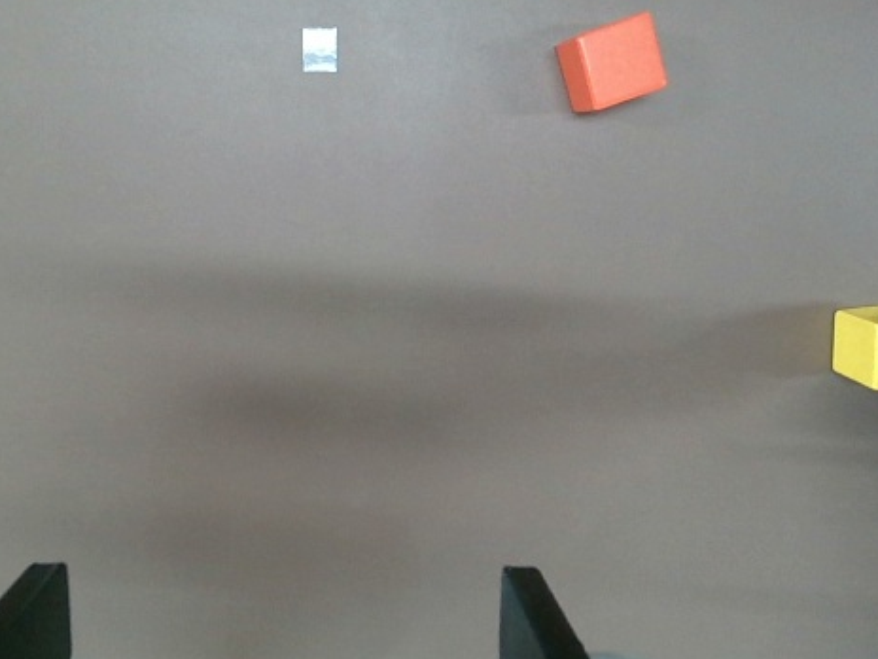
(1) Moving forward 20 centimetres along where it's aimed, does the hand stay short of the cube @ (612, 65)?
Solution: yes
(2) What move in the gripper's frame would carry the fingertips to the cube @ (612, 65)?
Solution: right 190 millimetres, up 190 millimetres, forward 326 millimetres
